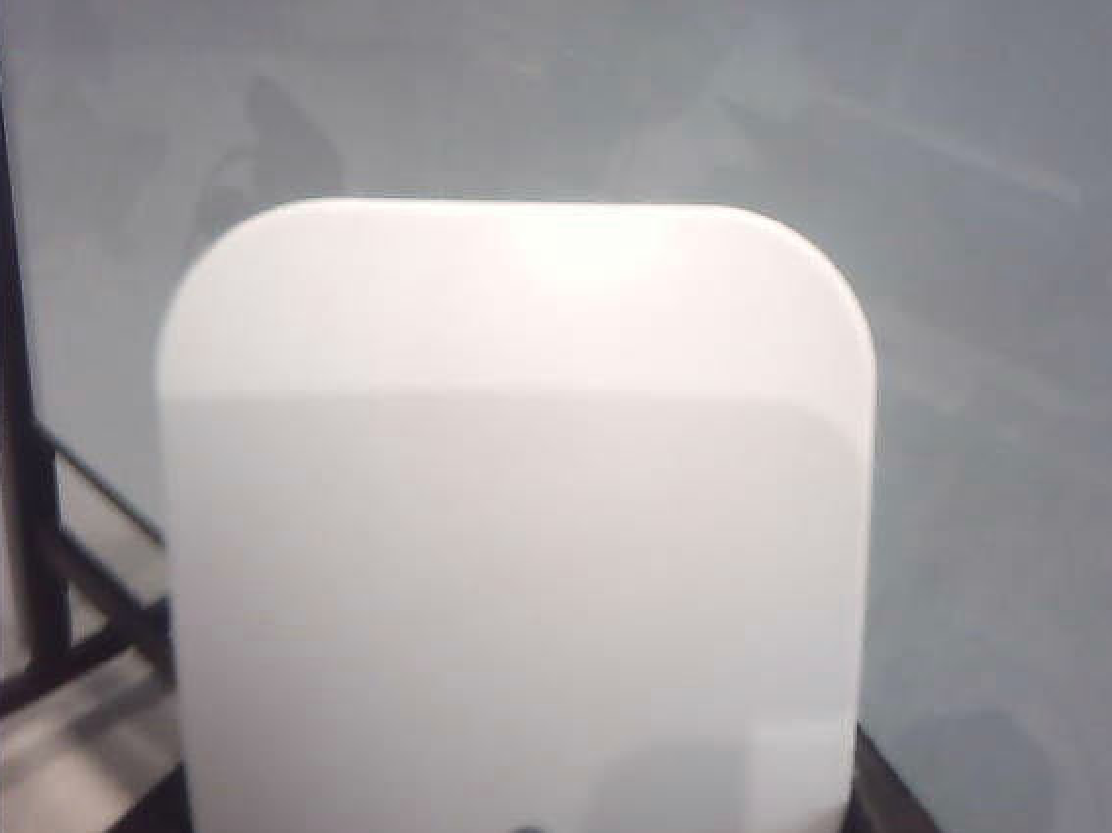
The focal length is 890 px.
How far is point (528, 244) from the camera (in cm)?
7.5
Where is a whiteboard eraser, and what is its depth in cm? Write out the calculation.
Pixel: (518, 530)
Opposite edges: (165, 529), (869, 529)
Apparent size = 869 - 165 = 704 px
Real size ≈ 5.9 cm
Depth = focal length · real size / apparent size = 890 · 5.9 / 704 = 7.5 cm
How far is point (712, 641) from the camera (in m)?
0.08
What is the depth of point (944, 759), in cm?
37.1
